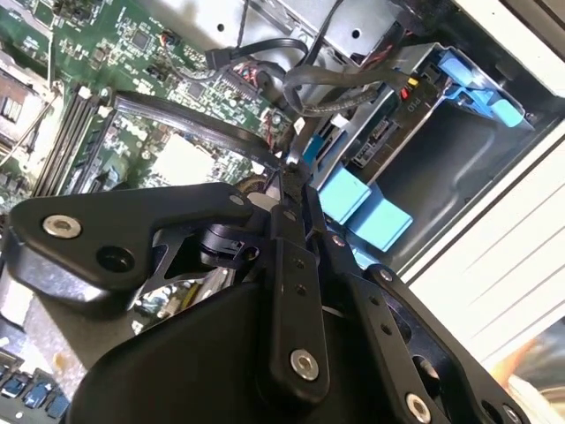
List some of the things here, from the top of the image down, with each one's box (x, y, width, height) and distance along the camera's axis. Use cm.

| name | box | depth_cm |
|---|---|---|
| green circuit board | [0, 0, 290, 180] | 29.4 |
| black cable bundle | [297, 0, 46, 67] | 21.8 |
| black cable bundle | [205, 38, 103, 32] | 27.0 |
| blue plastic latch | [439, 51, 85, 77] | 16.9 |
| black cable bundle | [283, 65, 127, 52] | 16.2 |
| white ribbed panel | [411, 143, 154, 221] | 38.6 |
| blue plastic latch | [320, 163, 51, 61] | 19.1 |
| blue plastic latch | [347, 184, 66, 68] | 19.6 |

